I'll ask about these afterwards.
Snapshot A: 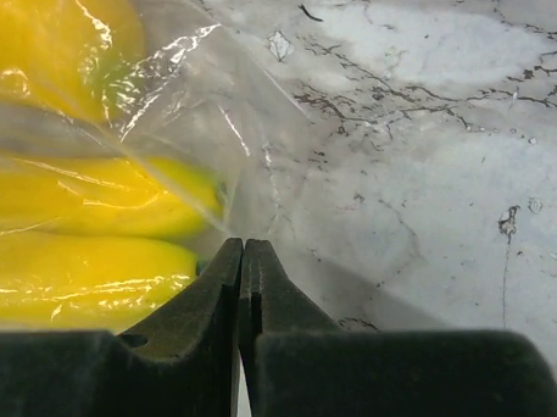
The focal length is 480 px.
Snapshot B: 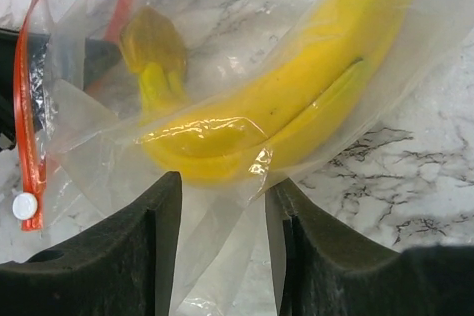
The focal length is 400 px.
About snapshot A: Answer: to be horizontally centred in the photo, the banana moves right.
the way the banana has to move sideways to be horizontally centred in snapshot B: left.
